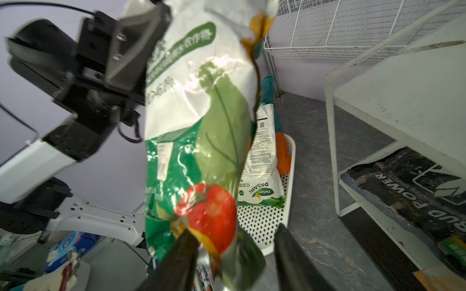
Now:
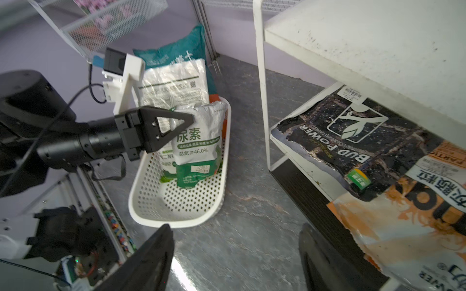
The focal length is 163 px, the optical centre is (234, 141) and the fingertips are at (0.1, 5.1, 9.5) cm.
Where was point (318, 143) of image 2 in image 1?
[400, 197]
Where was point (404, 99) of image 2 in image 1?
out of view
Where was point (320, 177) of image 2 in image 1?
[405, 238]
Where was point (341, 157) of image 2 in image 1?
[432, 219]
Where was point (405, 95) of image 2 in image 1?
out of view
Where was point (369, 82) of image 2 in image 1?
[446, 158]
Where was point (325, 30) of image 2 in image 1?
[397, 99]
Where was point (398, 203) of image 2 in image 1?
out of view
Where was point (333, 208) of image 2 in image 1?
[423, 280]
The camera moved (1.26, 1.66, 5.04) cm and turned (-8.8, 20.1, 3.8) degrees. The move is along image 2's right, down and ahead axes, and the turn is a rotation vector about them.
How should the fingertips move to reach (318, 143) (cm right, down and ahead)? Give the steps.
Same point in image 1: (400, 197)
Lens distortion: small, but non-square pixels can throw off triangulation
Depth by eye ≈ 23.9 cm
Right of the camera = (x − centre x) × depth ÷ focal length = (318 − 234) × 23.9 ÷ 163 = 12.3 cm
Down from the camera = (y − centre y) × depth ÷ focal length = (143 − 141) × 23.9 ÷ 163 = 0.3 cm
From the fingertips = (right, down, depth) − fingertips = (12.3, 0.3, 23.9) − (0.1, 5.1, 9.5) = (12.2, -4.8, 14.4) cm
Between the fingers? no
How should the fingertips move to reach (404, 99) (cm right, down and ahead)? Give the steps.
Same point in image 1: out of view, so can't triangulate
Depth by eye ≈ 9.1 cm
Right of the camera = (x − centre x) × depth ÷ focal length = (404 − 234) × 9.1 ÷ 163 = 9.5 cm
Down from the camera = (y − centre y) × depth ÷ focal length = (99 − 141) × 9.1 ÷ 163 = -2.3 cm
From the fingertips = (right, down, depth) − fingertips = (9.5, -2.3, 9.1) − (0.1, 5.1, 9.5) = (9.4, -7.4, -0.4) cm
Between the fingers? no
